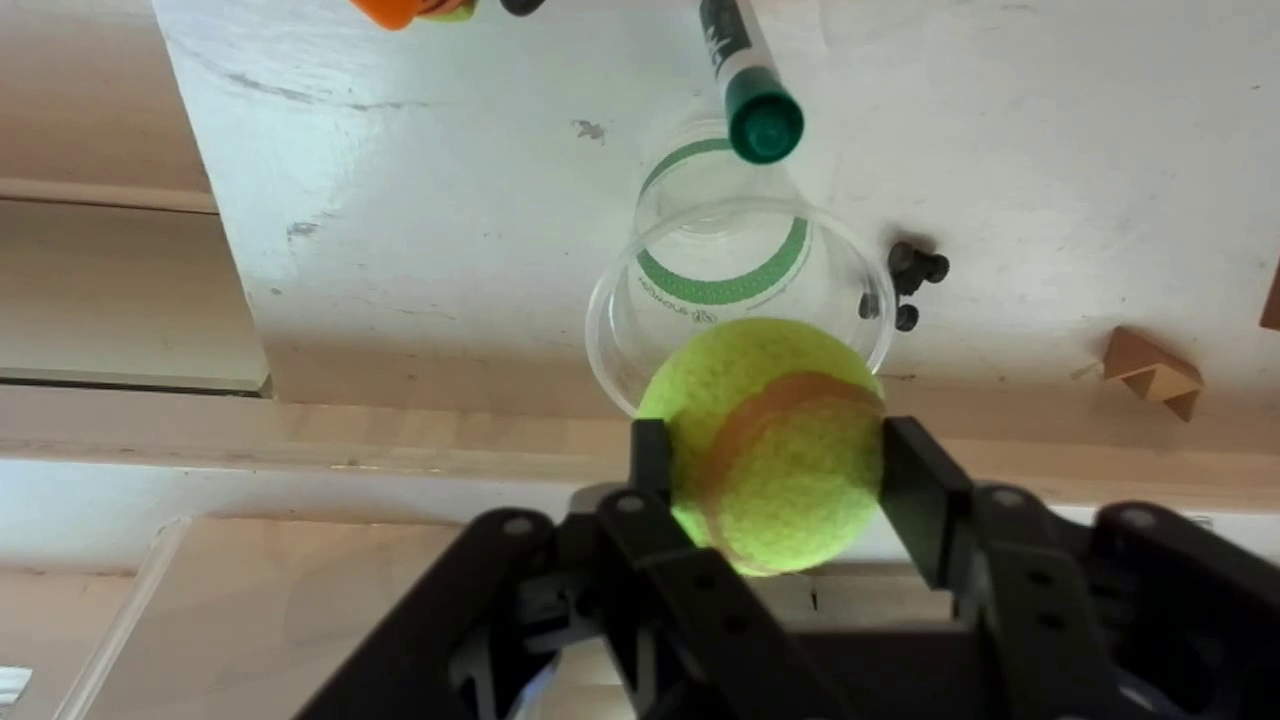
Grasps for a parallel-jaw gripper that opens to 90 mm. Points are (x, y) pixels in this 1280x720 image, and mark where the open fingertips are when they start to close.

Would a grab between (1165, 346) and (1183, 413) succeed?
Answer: No

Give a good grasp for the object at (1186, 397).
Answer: [[1114, 396], [1189, 337]]

